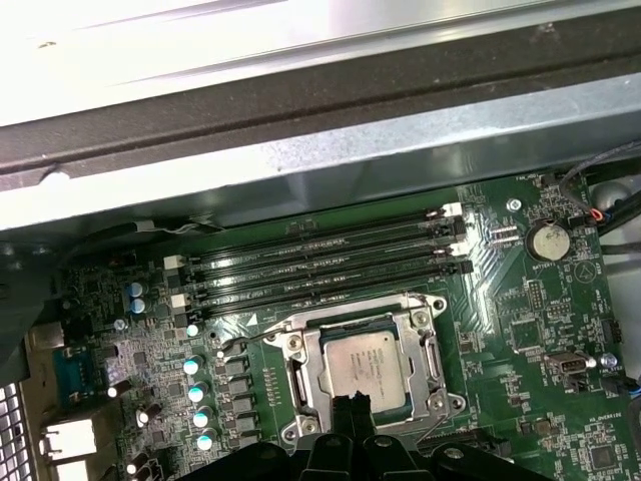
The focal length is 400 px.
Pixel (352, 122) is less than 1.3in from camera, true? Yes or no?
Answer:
no
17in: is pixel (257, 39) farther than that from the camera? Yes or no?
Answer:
no
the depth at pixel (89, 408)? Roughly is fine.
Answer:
around 8in
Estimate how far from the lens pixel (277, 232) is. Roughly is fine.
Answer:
around 9in
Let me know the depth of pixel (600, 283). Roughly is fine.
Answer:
around 9in
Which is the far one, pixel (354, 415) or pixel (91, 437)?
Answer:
pixel (91, 437)
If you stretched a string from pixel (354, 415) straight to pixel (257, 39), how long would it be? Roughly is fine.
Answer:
around 9in
